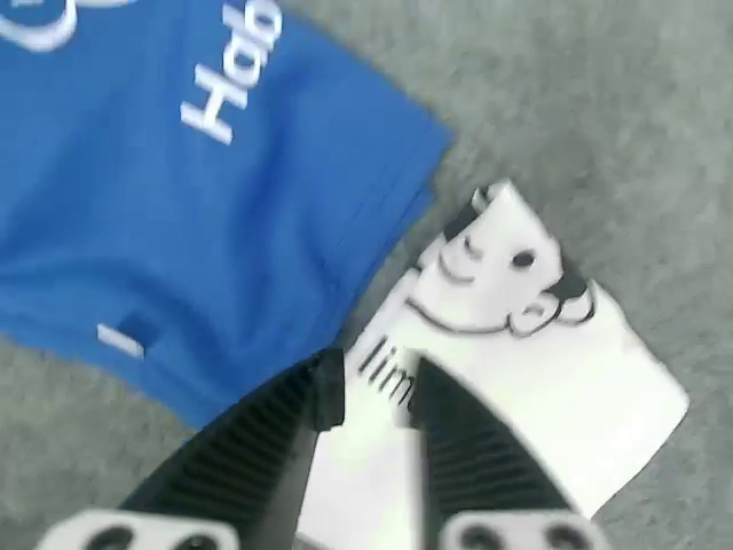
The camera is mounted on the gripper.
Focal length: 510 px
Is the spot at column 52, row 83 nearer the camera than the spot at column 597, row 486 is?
yes
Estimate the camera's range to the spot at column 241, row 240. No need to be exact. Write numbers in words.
eight inches
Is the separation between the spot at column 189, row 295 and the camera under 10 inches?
yes
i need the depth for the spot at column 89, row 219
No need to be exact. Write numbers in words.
eight inches
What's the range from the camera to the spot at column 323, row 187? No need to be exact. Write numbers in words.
eight inches
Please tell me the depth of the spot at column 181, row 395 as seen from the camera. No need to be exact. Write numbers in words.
eight inches
